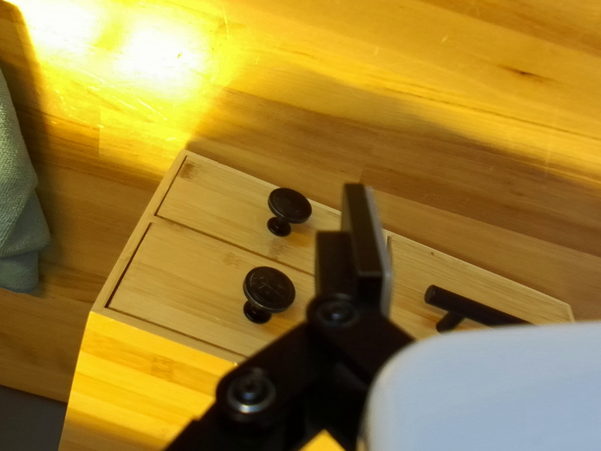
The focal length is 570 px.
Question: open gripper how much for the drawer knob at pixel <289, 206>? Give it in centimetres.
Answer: It measures about 2.7cm.

